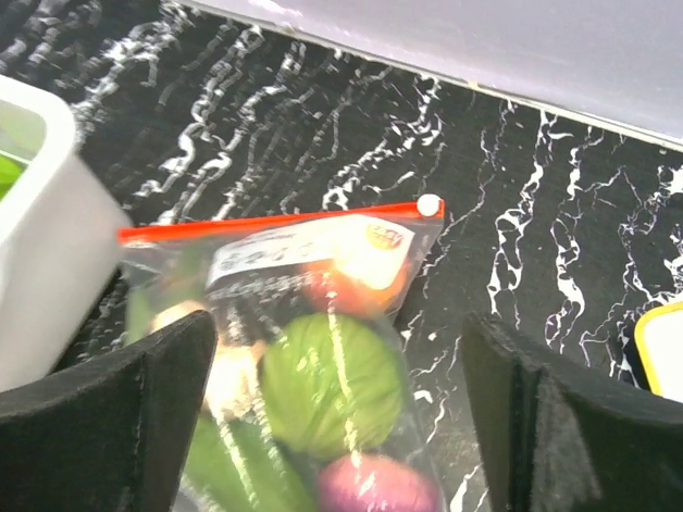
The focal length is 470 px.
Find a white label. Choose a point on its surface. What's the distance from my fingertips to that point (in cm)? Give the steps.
Where the fingertips would meet: at (337, 320), depth ~ 14.9 cm
White label: at (358, 239), depth ~ 31.1 cm
Ahead = object depth - fingertip depth = 31.1 - 14.9 = 16.2 cm
Right of the fingertips ~ 0.5 cm
Down from the fingertips ~ -3.4 cm
Total distance = sqrt(ahead**2 + right**2 + down**2) = sqrt(16.2**2 + 0.5**2 + (-3.4)**2) = 16.6 cm
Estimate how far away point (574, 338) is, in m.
0.375
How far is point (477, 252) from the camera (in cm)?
40.9
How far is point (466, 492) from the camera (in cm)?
33.6
